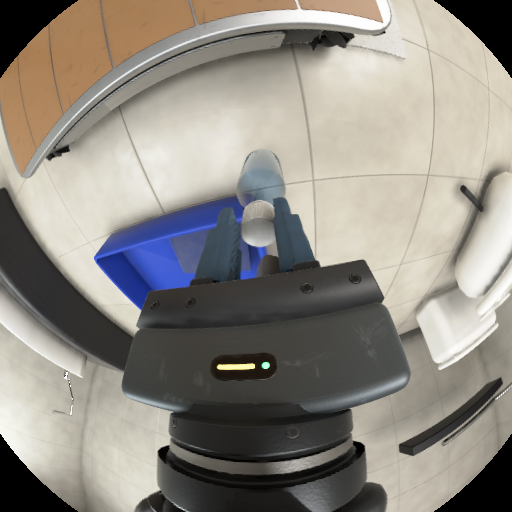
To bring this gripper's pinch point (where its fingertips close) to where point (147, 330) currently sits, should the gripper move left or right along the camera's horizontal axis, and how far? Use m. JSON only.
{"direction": "left", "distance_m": 0.042}

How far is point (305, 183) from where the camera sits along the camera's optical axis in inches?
12.48

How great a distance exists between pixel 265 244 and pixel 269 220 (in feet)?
0.084

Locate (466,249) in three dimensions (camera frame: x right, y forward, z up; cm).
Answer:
(76.6, 37.0, 2.4)

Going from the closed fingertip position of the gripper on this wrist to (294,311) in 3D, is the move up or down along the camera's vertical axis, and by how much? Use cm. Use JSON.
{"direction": "down", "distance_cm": 4.9}

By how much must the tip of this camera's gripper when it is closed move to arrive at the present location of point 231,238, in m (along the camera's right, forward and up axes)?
(-0.015, -0.036, -0.021)

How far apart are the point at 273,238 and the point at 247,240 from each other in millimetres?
23

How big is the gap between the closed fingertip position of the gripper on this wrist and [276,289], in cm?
9.7

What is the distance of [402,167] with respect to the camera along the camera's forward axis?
0.902 feet

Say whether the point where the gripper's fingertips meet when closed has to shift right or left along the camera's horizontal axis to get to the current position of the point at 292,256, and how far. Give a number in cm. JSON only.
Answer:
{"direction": "right", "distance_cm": 1.7}

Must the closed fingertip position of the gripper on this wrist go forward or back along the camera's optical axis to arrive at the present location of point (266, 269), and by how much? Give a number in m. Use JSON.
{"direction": "back", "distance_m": 0.032}

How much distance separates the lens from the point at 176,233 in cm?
27.9

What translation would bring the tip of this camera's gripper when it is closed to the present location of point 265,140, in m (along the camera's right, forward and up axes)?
(0.016, 0.114, 0.155)

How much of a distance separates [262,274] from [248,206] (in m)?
0.075

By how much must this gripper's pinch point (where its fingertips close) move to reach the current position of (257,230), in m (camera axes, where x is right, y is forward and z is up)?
(0.001, 0.005, -0.010)

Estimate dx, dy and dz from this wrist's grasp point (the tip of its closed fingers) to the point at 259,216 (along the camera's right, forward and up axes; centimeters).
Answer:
(0.3, -0.3, 0.0)

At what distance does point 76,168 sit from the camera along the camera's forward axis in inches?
9.73

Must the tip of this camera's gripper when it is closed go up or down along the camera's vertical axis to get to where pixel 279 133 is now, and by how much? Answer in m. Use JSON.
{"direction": "up", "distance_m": 0.165}

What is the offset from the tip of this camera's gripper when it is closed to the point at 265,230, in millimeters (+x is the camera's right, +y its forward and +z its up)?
(8, 4, -10)

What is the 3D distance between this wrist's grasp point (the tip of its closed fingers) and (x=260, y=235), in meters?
0.017
